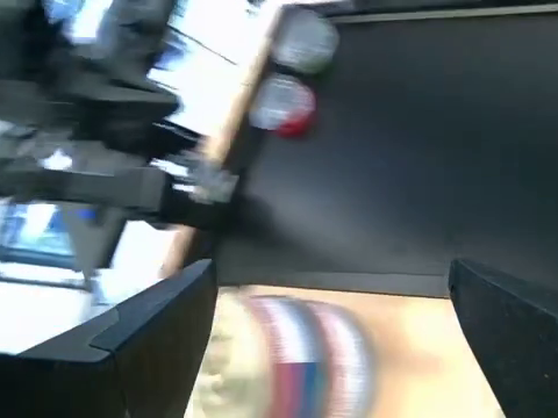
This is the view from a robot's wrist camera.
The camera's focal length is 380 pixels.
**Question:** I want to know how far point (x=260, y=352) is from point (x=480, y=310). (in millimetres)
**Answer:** Best guess: 113 millimetres.

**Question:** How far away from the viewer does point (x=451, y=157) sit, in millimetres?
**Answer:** I'd estimate 370 millimetres.

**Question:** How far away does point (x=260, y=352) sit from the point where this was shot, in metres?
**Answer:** Looks like 0.18 metres.

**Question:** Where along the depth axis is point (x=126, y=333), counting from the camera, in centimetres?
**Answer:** 6 centimetres or so.

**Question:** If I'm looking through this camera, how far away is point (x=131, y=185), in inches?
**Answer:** Roughly 22 inches from the viewpoint.

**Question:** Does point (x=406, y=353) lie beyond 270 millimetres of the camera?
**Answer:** No

